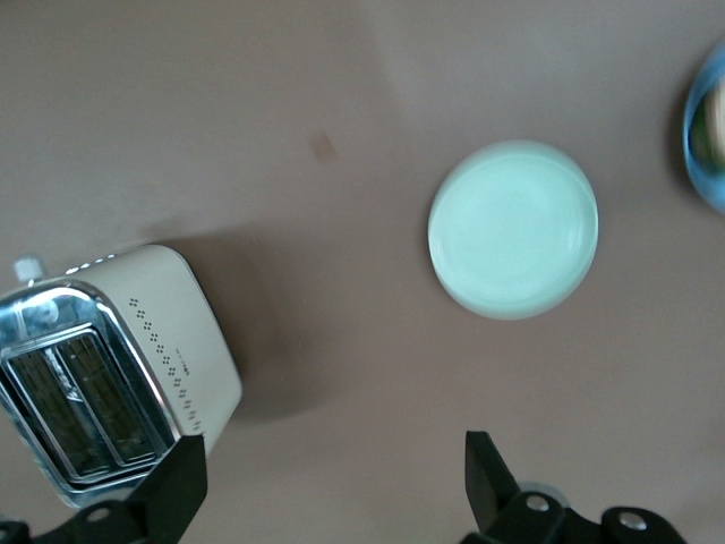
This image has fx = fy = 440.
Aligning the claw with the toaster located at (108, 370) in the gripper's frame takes 237 mm left and 49 mm down.
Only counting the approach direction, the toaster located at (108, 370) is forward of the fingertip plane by 249 mm.
